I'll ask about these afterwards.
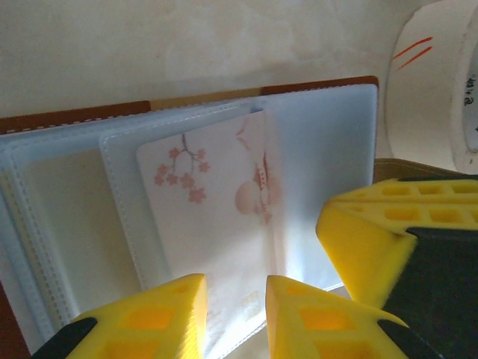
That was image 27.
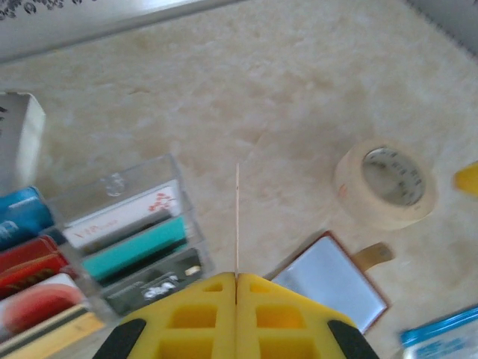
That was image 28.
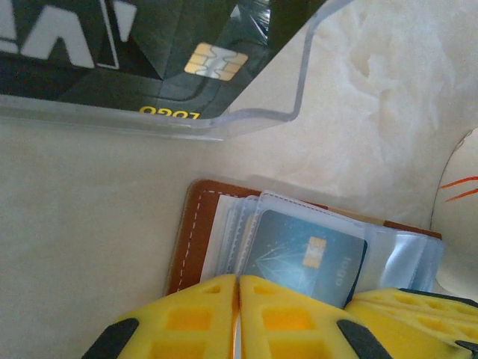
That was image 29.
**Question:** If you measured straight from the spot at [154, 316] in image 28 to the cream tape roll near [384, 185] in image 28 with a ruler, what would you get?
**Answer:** They're about 39.4 centimetres apart.

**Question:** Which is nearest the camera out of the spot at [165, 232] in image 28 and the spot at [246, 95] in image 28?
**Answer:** The spot at [165, 232] in image 28 sits closer.

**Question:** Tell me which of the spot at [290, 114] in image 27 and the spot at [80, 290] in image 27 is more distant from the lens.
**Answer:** The farther one is the spot at [290, 114] in image 27.

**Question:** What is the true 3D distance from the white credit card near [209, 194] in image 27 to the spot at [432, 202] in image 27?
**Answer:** It comes to 7.8 centimetres.

